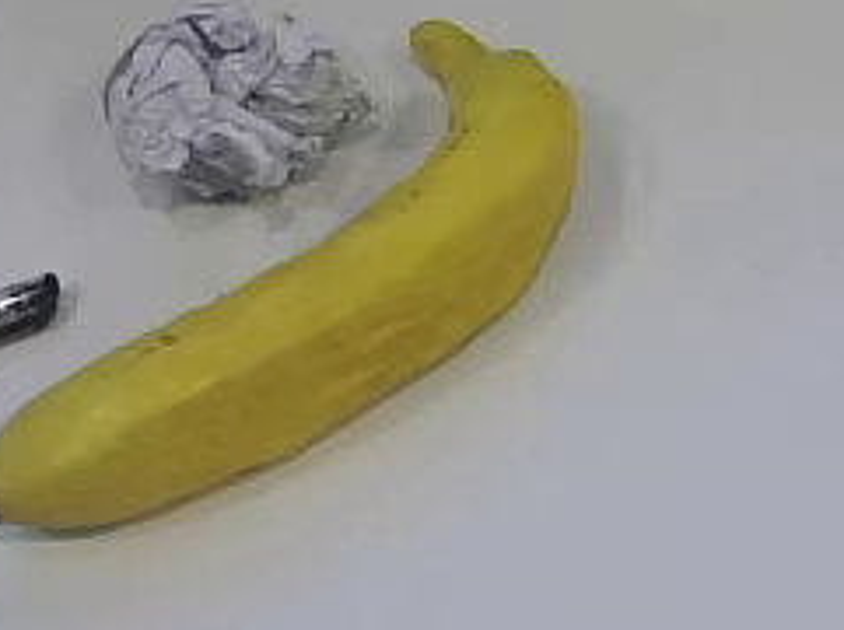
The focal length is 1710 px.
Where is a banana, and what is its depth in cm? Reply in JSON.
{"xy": [267, 369], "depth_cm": 39.1}
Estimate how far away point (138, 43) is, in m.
0.46
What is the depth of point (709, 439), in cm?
41.6
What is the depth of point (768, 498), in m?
0.40
